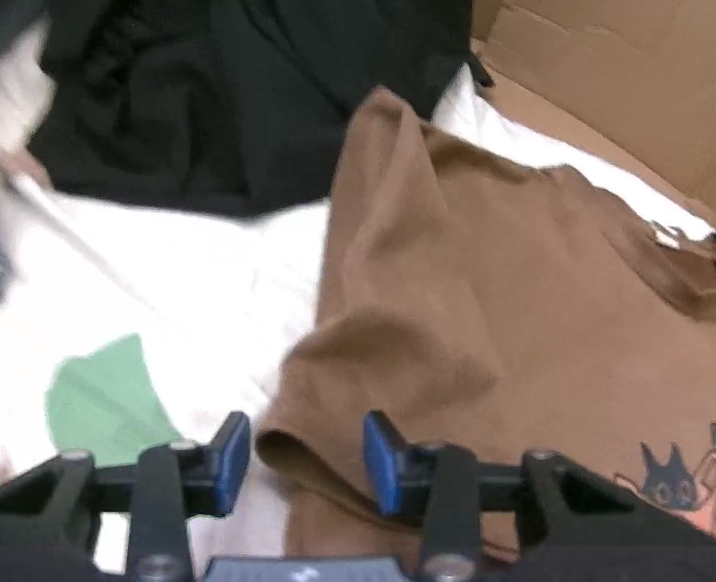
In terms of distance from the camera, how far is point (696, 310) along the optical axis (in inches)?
11.36

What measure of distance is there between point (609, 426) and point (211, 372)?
0.189 meters

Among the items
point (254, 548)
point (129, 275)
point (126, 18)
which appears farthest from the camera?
point (126, 18)

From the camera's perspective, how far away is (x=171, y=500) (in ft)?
0.241

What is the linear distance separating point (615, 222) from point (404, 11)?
0.204m

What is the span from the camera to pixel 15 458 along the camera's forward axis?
0.135 meters

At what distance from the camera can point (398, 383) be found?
0.180 m

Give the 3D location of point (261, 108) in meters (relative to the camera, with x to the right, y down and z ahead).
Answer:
(-0.049, -0.096, 0.244)

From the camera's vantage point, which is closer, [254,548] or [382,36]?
[254,548]

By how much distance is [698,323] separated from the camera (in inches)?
11.41

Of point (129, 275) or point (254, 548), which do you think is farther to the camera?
point (129, 275)

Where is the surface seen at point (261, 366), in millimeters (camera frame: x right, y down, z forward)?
(-37, 29, 187)

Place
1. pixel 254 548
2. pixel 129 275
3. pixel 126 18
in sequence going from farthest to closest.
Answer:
pixel 126 18, pixel 129 275, pixel 254 548

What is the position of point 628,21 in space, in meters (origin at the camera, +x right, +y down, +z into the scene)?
(0.319, -0.310, 0.449)

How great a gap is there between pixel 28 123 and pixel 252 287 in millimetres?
172

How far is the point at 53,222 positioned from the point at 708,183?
2.027 ft

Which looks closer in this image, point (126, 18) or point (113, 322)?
point (113, 322)

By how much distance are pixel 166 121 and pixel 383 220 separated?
0.131 meters

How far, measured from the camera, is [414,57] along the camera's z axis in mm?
288

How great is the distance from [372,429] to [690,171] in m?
0.552

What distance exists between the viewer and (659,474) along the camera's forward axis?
20.8 centimetres

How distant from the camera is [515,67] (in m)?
0.544

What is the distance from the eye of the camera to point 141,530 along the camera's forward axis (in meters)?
0.063
